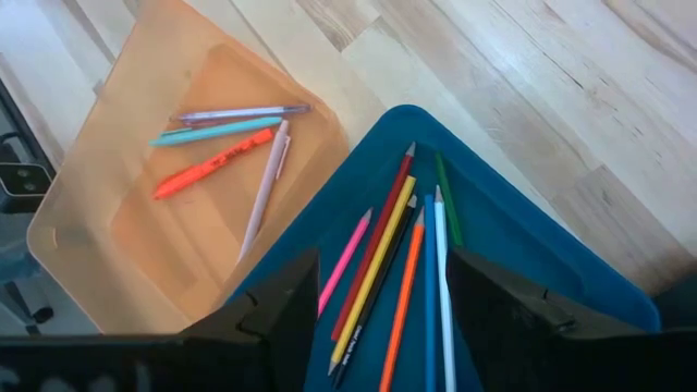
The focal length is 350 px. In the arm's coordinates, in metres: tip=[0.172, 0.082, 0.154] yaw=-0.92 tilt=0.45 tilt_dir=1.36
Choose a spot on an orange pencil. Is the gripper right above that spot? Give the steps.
Orange pencil: at (417, 234)
Going straight down, the gripper lands at: (428, 218)
Gap right in the image ≈ -0.008 m
Gap up in the image ≈ -0.013 m
Image right, in the arm's axes = (cos(yaw), sin(yaw)) = (cos(-0.92), sin(-0.92)) = (0.606, -0.796)
Image up, in the arm's axes = (-sin(yaw), cos(yaw)) = (0.796, 0.606)
Move = gap right × image right + gap up × image up = -0.008 × (0.606, -0.796) + (-0.013) × (0.796, 0.606) = (-0.015, -0.002) m
Target = tip + move = (0.172, 0.082) + (-0.015, -0.002) = (0.157, 0.080) m
Distance to move = √((-0.015)² + (-0.002)²) = 0.015 m
Lined up (within 0.02 m)? 0.015 < 0.02, so yes
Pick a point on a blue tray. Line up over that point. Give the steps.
Blue tray: at (512, 233)
Going straight down, the gripper lands at: (428, 218)
Gap right in the image ≈ 0.059 m
Gap up in the image ≈ -0.010 m
Image right, in the arm's axes = (cos(yaw), sin(yaw)) = (cos(-0.92), sin(-0.92)) = (0.606, -0.796)
Image up, in the arm's axes = (-sin(yaw), cos(yaw)) = (0.796, 0.606)
Move = gap right × image right + gap up × image up = 0.059 × (0.606, -0.796) + (-0.010) × (0.796, 0.606) = (0.028, -0.053) m
Target = tip + move = (0.172, 0.082) + (0.028, -0.053) = (0.200, 0.029) m
Distance to move = √(0.028² + (-0.053)²) = 0.060 m
Already lined up (within 0.02 m)? 0.060 ≥ 0.02, so no
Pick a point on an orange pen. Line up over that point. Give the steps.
Orange pen: at (180, 180)
Going straight down, the gripper lands at: (428, 218)
Gap right in the image ≈ -0.230 m
Gap up in the image ≈ 0.030 m
Image right, in the arm's axes = (cos(yaw), sin(yaw)) = (cos(-0.92), sin(-0.92)) = (0.606, -0.796)
Image up, in the arm's axes = (-sin(yaw), cos(yaw)) = (0.796, 0.606)
Move = gap right × image right + gap up × image up = -0.230 × (0.606, -0.796) + 0.030 × (0.796, 0.606) = (-0.116, 0.201) m
Target = tip + move = (0.172, 0.082) + (-0.116, 0.201) = (0.056, 0.283) m
Distance to move = √((-0.116)² + 0.201²) = 0.232 m
Already lined up (within 0.02 m)? 0.232 ≥ 0.02, so no
